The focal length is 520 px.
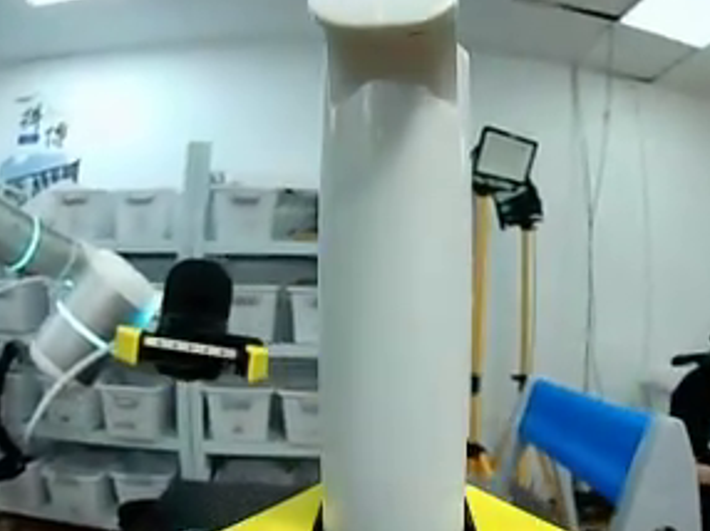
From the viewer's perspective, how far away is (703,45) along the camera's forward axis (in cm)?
230.0

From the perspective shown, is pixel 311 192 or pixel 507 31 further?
pixel 507 31

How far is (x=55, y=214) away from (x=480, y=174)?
1851mm

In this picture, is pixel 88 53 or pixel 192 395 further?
pixel 88 53

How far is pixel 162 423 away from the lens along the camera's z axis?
80.99 inches

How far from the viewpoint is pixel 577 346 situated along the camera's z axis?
266.5cm

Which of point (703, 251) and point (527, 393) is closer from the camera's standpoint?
point (527, 393)

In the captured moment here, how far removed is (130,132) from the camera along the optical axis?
8.757ft

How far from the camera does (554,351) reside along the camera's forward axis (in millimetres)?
2655

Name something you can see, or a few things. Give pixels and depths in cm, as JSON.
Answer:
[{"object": "pipette", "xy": [393, 368], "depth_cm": 7.5}]

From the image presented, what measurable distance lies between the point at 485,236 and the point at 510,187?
23.5 centimetres

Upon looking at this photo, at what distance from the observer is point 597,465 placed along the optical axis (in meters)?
0.36

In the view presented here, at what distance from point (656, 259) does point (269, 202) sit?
7.383 feet

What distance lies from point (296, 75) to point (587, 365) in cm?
226.9

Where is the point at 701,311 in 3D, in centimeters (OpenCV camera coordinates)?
(216.1, 25.8, 276.0)

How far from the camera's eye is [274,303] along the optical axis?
2.13m

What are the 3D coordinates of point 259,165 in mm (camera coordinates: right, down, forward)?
(-503, -528, 2686)

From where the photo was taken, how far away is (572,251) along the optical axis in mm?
2725
